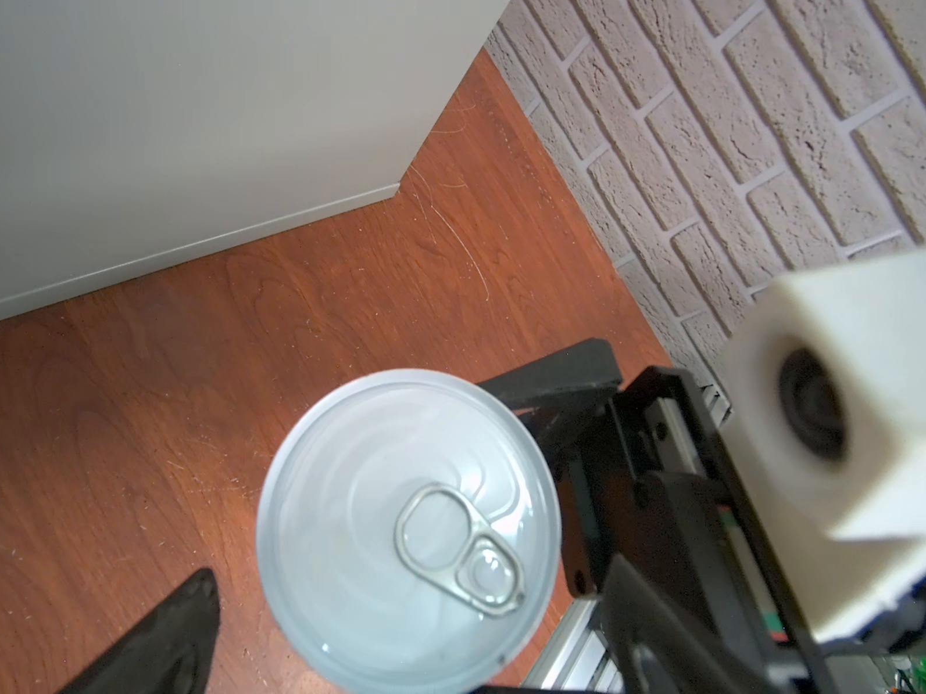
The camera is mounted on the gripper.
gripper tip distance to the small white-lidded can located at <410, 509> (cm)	1.7
